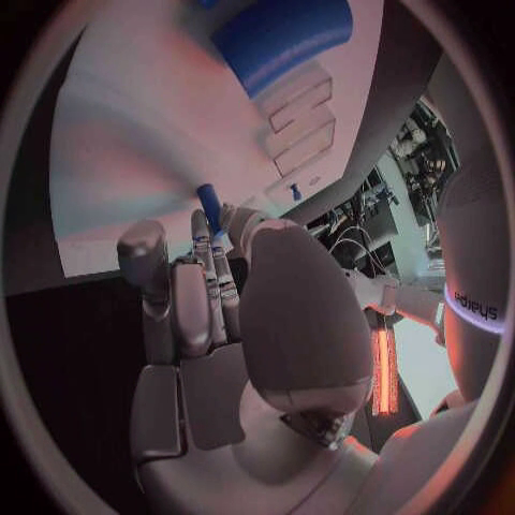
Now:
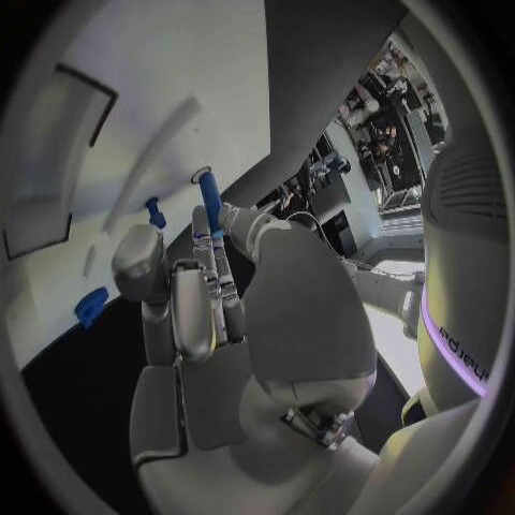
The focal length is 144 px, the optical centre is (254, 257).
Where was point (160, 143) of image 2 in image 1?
[314, 160]
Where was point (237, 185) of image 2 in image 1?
[317, 196]
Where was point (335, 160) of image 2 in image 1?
[384, 191]
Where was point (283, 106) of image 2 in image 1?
[355, 152]
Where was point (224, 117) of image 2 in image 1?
[334, 156]
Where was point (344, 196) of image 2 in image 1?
[392, 228]
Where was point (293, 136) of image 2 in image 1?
[356, 168]
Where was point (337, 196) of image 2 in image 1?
[385, 227]
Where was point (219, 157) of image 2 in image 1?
[322, 174]
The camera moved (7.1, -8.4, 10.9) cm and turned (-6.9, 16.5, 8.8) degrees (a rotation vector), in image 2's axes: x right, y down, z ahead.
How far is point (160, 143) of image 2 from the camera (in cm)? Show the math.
Same point in image 1: (314, 160)
Lens distortion: too large to triangulate
Depth: about 6.5 cm
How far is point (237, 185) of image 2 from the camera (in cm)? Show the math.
Same point in image 1: (317, 196)
Lens distortion: too large to triangulate
Depth: about 25.2 cm
